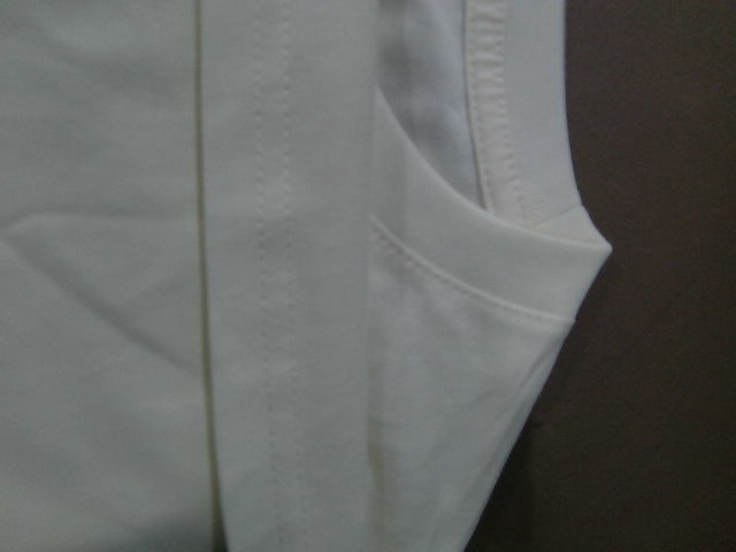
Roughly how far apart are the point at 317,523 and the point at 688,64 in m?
0.164

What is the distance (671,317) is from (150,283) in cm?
14.6

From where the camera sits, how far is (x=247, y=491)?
13.6 centimetres

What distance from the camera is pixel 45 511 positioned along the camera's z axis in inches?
5.03

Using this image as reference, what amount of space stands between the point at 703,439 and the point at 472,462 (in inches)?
3.02

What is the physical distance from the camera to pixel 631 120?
15.0cm

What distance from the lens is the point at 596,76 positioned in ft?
0.480

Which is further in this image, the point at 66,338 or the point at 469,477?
the point at 469,477

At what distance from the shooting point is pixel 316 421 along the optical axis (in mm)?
139

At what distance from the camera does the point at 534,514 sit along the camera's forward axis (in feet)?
0.510

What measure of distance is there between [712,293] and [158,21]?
169 millimetres

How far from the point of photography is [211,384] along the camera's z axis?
132 millimetres

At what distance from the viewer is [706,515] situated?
6.61 inches

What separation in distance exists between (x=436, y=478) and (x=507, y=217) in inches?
2.93

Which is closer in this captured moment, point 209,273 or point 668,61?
point 209,273

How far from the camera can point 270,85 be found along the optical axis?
0.128 m

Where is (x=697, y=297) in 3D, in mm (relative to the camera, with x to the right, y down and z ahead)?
(98, 7, 159)

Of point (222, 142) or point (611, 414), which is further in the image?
point (611, 414)

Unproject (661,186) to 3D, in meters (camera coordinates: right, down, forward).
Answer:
(0.084, -0.025, 0.153)

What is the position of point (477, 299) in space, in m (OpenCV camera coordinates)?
(0.029, 0.007, 0.144)
